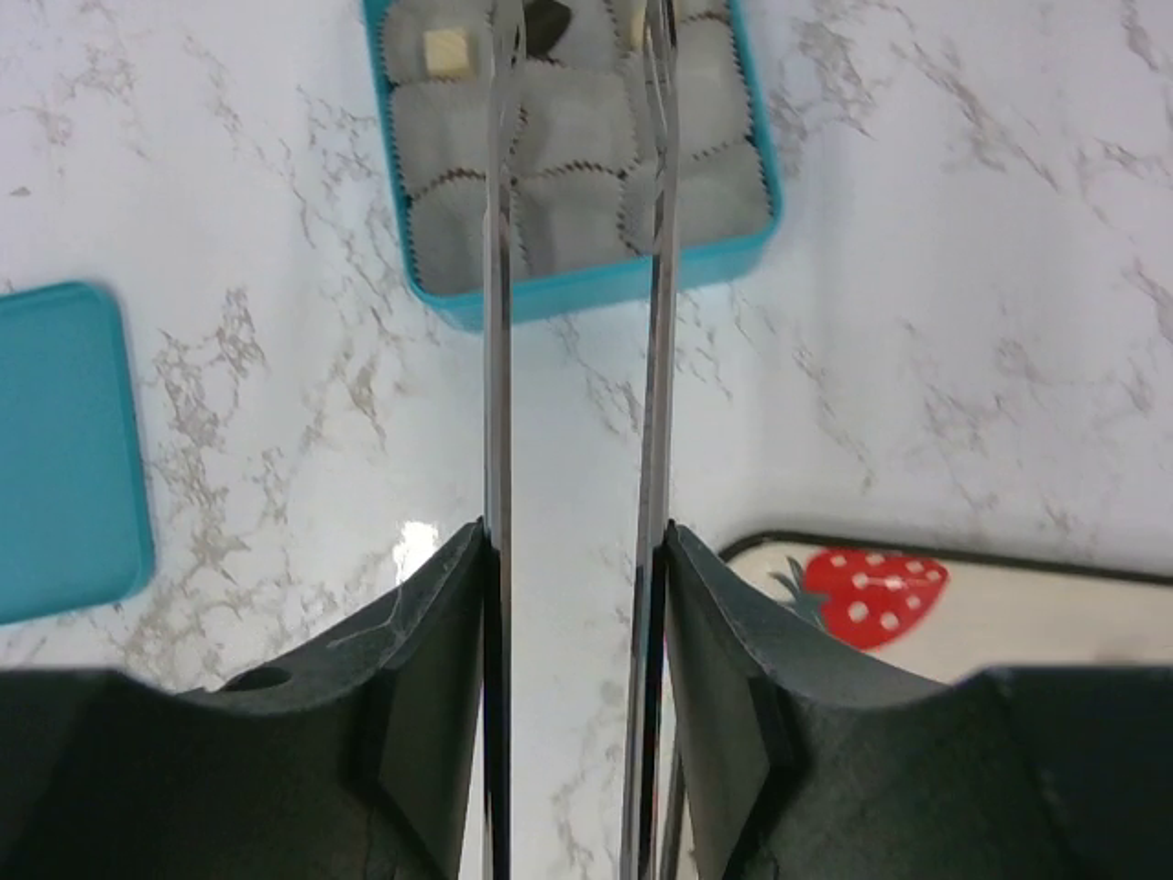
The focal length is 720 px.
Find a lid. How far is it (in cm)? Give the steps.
Position in the image: (76, 521)
Endpoints: (76, 283), (76, 607)
Size in pixels = 607 - 283 = 324 px
Actual size: about 18.6 cm
Depth = focal length * actual size / size in pixels = 720 * 18.6 / 324 = 41.3 cm
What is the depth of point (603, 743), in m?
0.376
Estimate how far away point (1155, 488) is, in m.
0.365
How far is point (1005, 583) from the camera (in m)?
0.361
